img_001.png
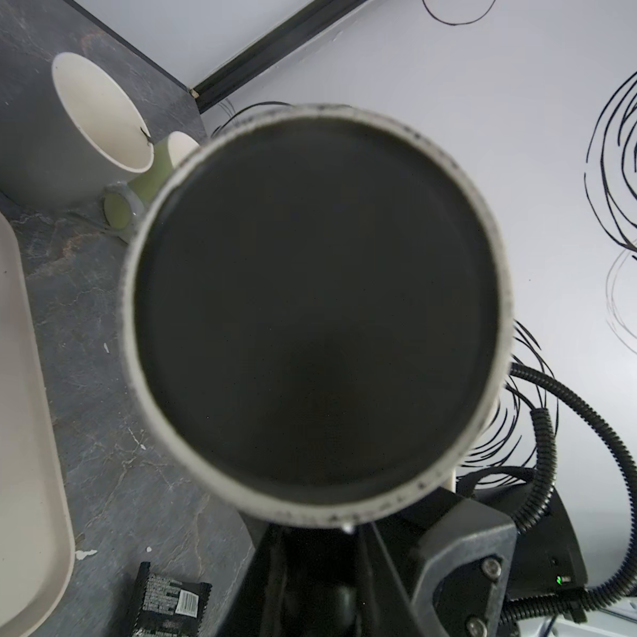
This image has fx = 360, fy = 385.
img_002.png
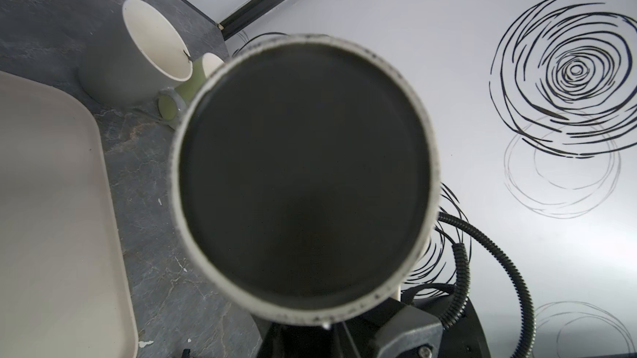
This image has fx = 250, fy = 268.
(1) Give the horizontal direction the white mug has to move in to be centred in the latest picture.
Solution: Right.
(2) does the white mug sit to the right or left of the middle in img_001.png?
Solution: Left.
